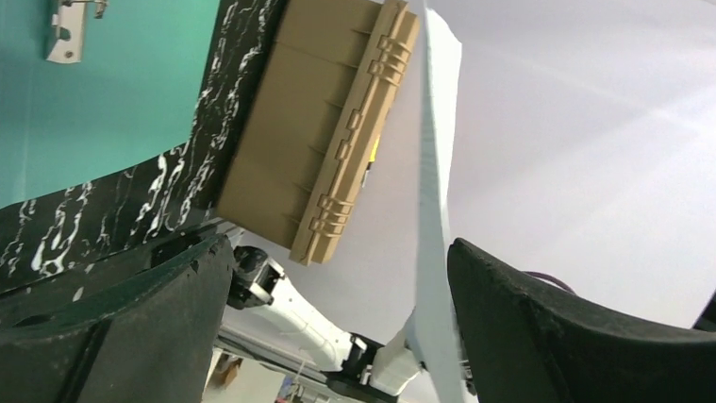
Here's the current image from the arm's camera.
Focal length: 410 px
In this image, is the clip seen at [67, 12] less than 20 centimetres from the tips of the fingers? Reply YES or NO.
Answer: NO
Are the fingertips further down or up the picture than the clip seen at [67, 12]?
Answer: down
